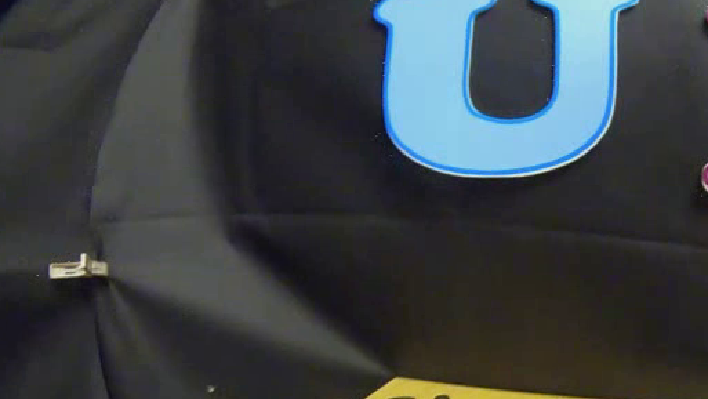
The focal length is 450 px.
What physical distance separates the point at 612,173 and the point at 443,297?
0.29m

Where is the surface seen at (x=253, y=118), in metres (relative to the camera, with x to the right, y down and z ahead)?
(-0.171, -0.154, 0.704)

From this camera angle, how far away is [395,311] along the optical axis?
620mm

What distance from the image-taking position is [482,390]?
0.60 metres

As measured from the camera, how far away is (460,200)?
54.4cm

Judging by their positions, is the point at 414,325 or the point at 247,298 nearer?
the point at 414,325

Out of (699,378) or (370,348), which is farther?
(370,348)

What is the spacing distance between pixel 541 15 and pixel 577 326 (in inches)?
18.29

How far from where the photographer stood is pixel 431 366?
0.61m

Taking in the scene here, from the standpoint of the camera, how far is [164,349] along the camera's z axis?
2.181 ft

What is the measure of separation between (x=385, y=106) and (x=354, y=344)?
1.332ft

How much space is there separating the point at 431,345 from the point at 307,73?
49.7 cm

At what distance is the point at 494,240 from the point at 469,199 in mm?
67

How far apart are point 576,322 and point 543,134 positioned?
0.28 m

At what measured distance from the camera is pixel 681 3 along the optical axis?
1.315ft

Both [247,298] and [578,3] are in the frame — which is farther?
[247,298]

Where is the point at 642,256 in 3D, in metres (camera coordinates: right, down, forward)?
(0.333, 0.063, 0.432)

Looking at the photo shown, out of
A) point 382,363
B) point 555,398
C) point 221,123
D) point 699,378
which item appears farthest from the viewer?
point 221,123

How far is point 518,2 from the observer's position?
502mm

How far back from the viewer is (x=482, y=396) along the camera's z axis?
0.57 meters

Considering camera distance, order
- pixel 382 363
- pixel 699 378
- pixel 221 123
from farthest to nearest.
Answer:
pixel 221 123 → pixel 382 363 → pixel 699 378

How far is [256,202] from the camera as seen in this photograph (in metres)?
0.71

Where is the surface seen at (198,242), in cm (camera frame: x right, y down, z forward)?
(-26.6, 6.0, 71.6)
